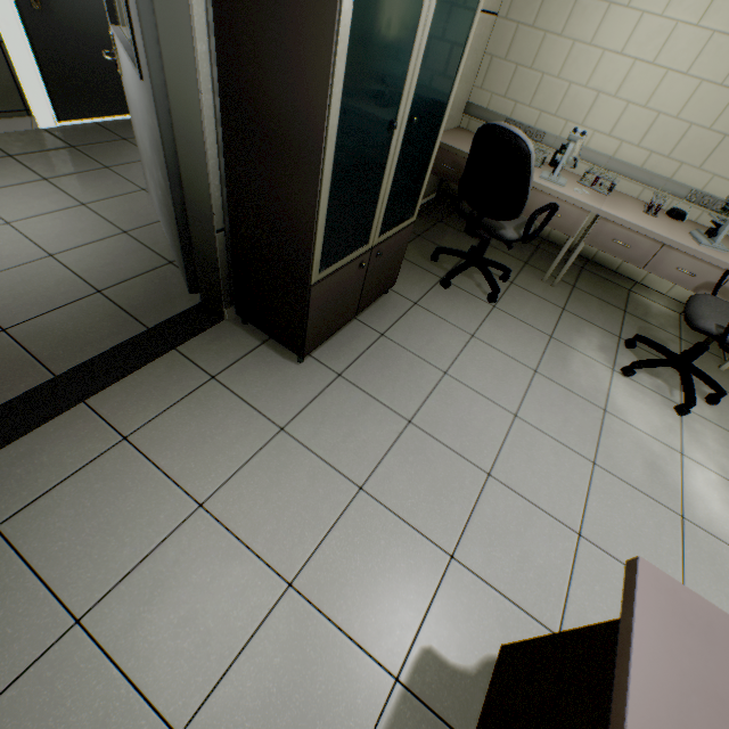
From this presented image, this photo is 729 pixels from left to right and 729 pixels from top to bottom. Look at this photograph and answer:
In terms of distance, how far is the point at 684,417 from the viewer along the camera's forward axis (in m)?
2.57

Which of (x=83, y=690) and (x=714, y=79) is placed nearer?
(x=83, y=690)

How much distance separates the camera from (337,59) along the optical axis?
1.13m

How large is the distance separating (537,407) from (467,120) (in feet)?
10.1

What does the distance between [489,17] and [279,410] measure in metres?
3.67

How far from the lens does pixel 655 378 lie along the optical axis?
9.22 ft

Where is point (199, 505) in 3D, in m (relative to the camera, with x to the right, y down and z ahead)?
(-0.70, 0.60, 1.56)

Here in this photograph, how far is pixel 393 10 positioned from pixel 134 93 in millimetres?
1729

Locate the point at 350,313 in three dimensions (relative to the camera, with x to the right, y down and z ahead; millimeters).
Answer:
(-92, -326, 2346)

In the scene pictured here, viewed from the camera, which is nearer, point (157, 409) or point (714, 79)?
point (157, 409)

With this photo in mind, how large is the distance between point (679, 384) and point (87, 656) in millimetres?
3804

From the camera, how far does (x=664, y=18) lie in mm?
2682

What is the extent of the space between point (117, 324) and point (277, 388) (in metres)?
1.02

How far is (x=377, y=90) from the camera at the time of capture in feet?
4.52

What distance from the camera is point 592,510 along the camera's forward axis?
192cm

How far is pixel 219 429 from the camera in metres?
1.81

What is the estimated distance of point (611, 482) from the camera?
2.07 m

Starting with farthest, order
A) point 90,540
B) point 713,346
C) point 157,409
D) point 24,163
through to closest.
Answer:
1. point 713,346
2. point 24,163
3. point 157,409
4. point 90,540

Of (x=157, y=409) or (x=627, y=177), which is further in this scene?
(x=627, y=177)

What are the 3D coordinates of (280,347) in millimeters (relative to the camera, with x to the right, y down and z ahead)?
(-517, -102, 2250)

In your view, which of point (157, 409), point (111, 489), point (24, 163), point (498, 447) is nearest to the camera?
point (111, 489)

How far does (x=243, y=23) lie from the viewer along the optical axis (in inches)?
48.1

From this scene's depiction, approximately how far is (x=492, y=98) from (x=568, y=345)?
2.52 meters
